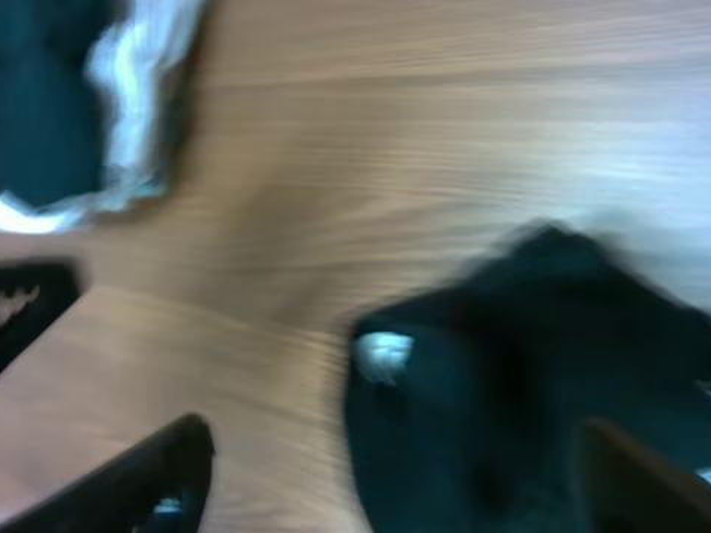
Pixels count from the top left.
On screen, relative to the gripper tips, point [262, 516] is lower.
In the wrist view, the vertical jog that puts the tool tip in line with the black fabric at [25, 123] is 18 mm up.
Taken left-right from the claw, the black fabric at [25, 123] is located 285 mm to the left.
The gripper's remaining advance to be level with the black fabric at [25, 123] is 306 mm.
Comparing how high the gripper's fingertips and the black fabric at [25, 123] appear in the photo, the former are lower.
